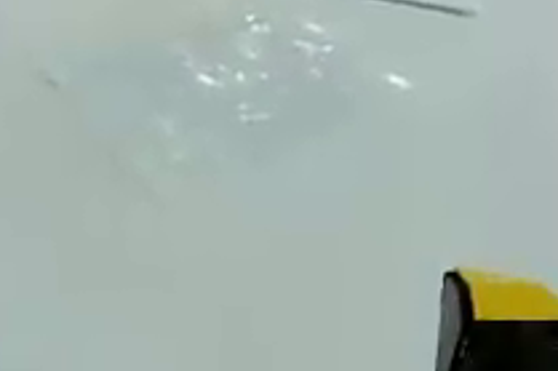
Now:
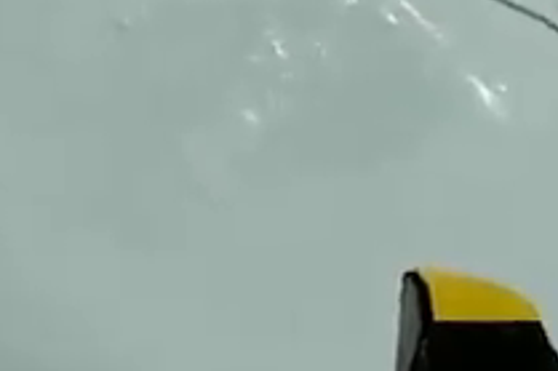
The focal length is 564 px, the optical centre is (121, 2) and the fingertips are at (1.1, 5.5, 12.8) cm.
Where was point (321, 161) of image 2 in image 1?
[260, 161]
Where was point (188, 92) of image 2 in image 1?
[125, 126]
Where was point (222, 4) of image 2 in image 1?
[137, 49]
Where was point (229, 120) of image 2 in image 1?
[166, 146]
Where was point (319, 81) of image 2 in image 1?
[243, 100]
